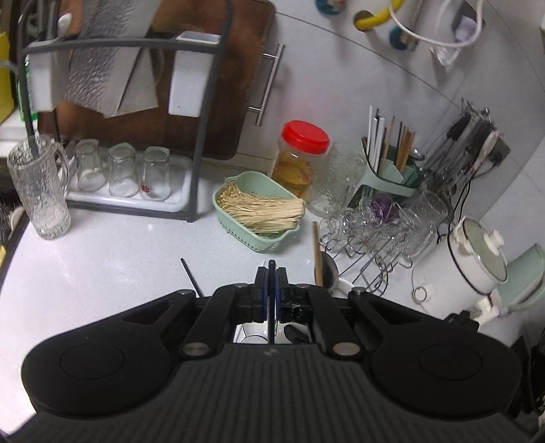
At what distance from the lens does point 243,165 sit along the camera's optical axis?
1.869 feet

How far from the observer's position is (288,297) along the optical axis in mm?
105

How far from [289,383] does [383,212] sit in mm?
417

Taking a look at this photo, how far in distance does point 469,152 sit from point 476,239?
22.1 cm

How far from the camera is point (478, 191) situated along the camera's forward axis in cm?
72.6

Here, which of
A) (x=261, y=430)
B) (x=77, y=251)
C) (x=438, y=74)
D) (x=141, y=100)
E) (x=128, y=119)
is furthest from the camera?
(x=438, y=74)

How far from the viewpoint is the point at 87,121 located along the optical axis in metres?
0.34

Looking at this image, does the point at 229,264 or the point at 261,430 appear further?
the point at 229,264

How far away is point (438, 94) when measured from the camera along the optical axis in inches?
17.95

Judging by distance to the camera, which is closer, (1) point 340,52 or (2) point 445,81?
(1) point 340,52

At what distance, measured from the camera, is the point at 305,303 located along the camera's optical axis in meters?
0.10

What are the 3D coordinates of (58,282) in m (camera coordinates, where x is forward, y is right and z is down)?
(0.270, -0.318, 0.100)

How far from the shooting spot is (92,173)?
1.252 ft

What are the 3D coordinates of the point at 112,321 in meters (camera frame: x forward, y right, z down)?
(0.064, -0.050, 0.033)

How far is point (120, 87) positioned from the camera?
10.02 inches

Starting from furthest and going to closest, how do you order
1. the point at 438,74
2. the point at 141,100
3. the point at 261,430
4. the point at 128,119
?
the point at 438,74, the point at 128,119, the point at 141,100, the point at 261,430

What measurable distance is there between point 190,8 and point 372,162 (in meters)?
0.44

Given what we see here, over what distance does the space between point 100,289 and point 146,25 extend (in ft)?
1.15

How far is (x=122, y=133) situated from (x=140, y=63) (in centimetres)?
17.0

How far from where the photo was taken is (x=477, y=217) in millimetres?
853

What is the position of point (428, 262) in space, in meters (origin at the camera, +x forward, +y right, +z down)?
(0.472, 0.339, 0.103)

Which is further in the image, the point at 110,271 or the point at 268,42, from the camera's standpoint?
the point at 268,42

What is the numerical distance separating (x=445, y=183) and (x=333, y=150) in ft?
1.14
